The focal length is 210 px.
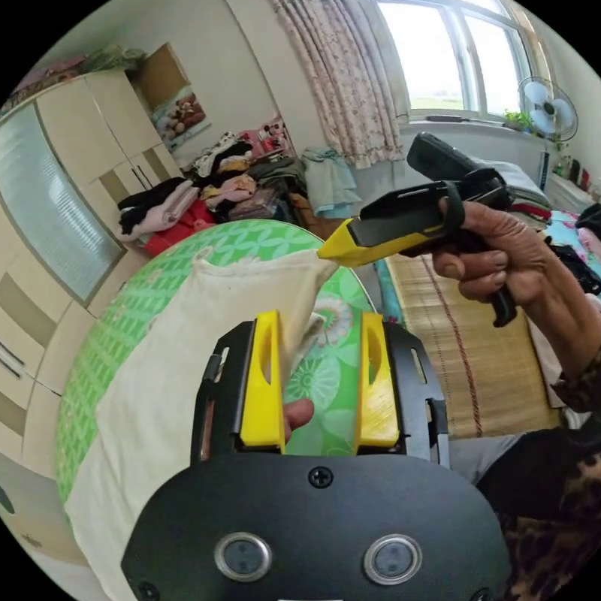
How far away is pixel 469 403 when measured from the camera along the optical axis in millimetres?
440

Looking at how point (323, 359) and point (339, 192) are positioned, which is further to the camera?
point (339, 192)

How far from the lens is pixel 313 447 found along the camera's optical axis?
0.702 feet

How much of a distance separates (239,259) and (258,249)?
6.0cm

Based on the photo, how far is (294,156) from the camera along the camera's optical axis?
5.333ft

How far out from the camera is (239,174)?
1494 millimetres

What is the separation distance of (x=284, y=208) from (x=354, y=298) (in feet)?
5.043

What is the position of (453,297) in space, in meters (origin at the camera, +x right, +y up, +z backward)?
(0.568, 0.022, -0.664)

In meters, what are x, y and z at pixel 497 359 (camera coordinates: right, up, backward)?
(0.625, -0.175, -0.471)

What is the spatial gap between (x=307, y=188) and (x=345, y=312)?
149.8cm

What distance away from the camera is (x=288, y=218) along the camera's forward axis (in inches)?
67.30

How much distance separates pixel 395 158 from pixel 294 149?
2.849 ft

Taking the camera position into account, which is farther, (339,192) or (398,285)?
(339,192)

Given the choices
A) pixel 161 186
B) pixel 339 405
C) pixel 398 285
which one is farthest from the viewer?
pixel 161 186

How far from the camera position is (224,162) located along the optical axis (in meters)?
1.422

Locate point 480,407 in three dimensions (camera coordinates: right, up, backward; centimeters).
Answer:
(51.6, -29.9, -41.8)

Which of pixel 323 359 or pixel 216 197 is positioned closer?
pixel 323 359

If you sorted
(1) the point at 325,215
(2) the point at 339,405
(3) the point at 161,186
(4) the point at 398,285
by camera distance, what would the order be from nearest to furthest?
(2) the point at 339,405
(4) the point at 398,285
(3) the point at 161,186
(1) the point at 325,215

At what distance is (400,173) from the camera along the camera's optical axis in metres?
1.597

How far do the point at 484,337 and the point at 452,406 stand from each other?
0.266 m

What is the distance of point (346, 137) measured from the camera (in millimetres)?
1345

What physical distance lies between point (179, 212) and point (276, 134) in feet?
3.627

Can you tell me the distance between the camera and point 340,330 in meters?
0.307
